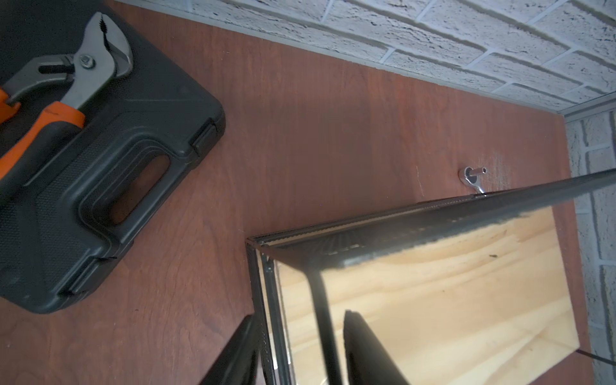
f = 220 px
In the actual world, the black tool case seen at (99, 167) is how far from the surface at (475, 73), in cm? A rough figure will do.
62 centimeters
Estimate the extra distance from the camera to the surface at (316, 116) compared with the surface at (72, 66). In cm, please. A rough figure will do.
16 centimeters
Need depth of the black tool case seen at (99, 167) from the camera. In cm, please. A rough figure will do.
19 centimeters
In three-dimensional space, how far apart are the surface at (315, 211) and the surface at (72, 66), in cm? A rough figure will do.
28 centimeters
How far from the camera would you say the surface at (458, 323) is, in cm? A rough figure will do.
18 centimeters
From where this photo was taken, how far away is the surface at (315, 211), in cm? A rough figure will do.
32 centimeters
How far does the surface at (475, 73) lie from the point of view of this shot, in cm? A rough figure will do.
44 centimeters
